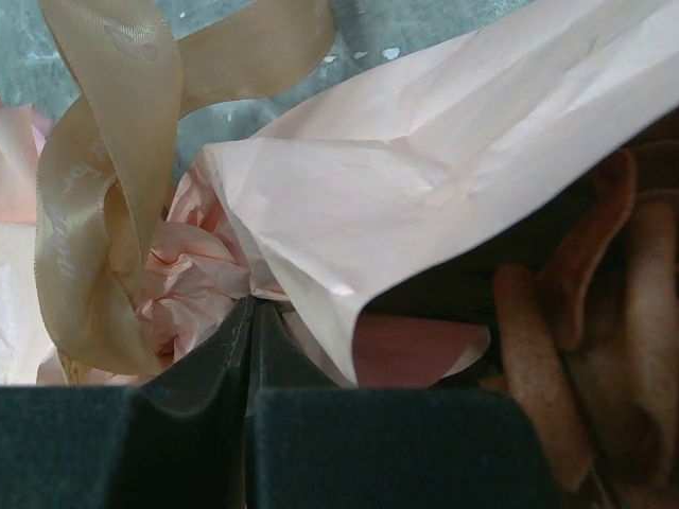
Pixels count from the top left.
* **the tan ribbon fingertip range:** 8 cm
